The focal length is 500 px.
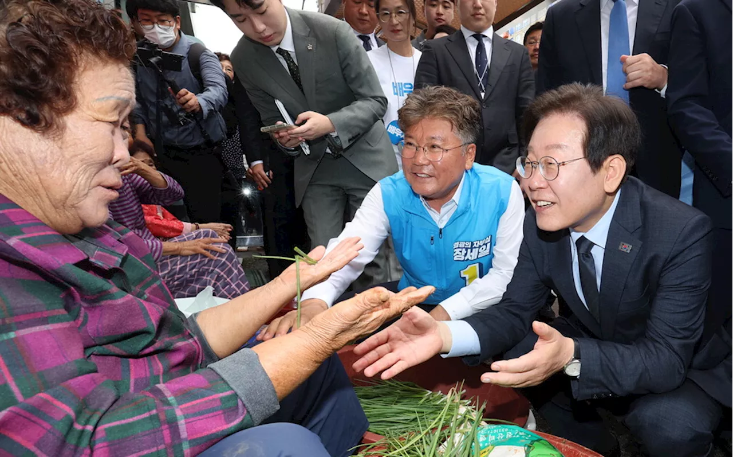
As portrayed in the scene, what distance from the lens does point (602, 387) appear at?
143 centimetres

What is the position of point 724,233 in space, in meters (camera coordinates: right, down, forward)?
(1.47, 0.02, 2.03)

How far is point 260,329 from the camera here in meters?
1.68

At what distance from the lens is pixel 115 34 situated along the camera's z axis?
102 cm

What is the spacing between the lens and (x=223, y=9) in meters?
2.35

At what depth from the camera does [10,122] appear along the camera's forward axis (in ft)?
2.86

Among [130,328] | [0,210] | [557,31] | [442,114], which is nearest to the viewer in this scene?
[0,210]

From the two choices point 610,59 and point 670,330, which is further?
point 610,59

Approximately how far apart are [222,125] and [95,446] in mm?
2919

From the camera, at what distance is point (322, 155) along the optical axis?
2.68 meters

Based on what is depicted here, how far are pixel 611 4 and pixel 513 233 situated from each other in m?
1.25

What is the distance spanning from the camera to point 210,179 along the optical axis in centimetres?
357

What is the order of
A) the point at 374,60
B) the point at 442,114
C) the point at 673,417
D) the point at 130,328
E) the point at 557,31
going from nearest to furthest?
1. the point at 130,328
2. the point at 673,417
3. the point at 442,114
4. the point at 557,31
5. the point at 374,60

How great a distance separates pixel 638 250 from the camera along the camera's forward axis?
1.48 metres

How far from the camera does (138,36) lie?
10.7ft

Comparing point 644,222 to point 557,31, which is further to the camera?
point 557,31

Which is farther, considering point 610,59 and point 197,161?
point 197,161

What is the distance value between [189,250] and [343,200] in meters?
0.89

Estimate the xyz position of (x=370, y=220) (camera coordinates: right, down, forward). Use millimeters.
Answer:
(19, -35, 2180)

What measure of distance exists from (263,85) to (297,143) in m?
0.45

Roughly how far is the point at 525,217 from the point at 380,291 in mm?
944

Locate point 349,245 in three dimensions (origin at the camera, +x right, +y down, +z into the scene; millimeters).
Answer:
(-54, 52, 1540)

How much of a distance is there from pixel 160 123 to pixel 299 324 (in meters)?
2.25
